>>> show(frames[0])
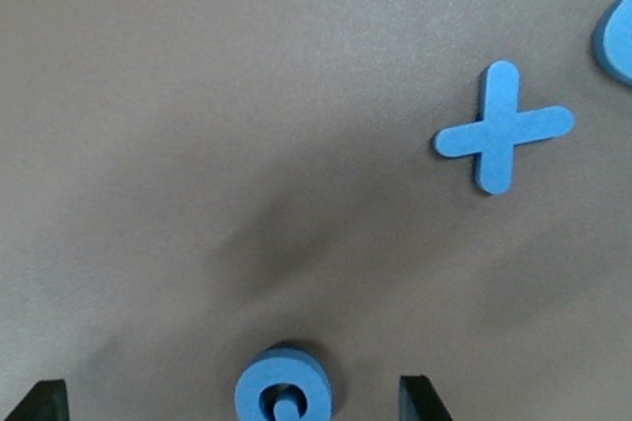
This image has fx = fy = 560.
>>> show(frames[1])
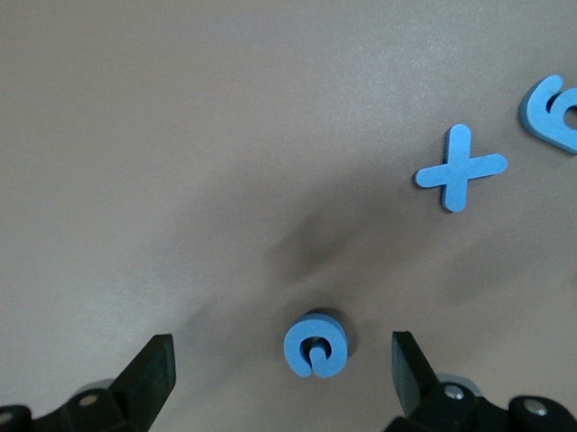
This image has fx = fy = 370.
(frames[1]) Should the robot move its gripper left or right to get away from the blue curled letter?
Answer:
left
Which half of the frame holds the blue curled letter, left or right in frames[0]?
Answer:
right
